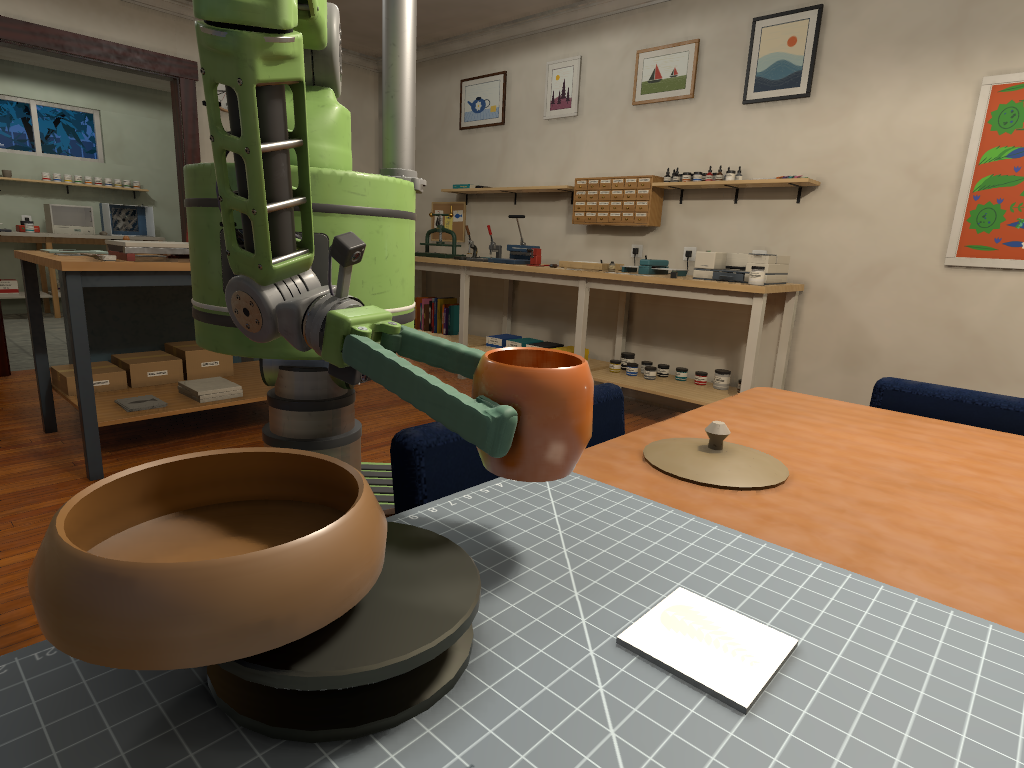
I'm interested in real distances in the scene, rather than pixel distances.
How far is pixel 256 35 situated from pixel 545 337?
165.06 inches

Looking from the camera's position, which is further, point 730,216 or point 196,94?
point 196,94

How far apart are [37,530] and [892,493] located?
2.48 m

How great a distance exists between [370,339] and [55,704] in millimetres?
340

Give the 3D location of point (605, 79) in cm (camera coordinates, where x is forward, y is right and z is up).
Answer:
(399.9, 62.0, 201.8)

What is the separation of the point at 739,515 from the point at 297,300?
520 mm

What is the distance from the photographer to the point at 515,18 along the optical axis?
4.32 meters

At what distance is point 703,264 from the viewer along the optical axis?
10.688ft

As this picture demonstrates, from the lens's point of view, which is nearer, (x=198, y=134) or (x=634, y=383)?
(x=634, y=383)

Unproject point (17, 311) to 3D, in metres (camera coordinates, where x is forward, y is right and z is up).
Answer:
(6.616, -5.423, 0.795)

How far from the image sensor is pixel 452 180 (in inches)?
201.18

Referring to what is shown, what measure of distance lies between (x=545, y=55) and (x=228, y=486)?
179.19 inches

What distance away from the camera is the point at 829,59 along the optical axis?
122.40 inches

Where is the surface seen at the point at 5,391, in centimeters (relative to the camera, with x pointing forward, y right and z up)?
(365.3, -306.7, -4.5)

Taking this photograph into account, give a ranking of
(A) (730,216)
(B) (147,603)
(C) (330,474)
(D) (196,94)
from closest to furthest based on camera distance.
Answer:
(B) (147,603), (C) (330,474), (A) (730,216), (D) (196,94)

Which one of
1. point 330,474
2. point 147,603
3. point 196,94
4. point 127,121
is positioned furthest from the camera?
point 127,121

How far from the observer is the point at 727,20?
342.3 centimetres

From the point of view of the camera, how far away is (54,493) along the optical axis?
7.642ft

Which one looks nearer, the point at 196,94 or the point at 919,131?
the point at 919,131

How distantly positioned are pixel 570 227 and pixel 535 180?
0.49m

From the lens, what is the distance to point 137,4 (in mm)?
4143

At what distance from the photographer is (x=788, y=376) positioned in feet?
11.36

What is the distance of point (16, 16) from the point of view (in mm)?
3717
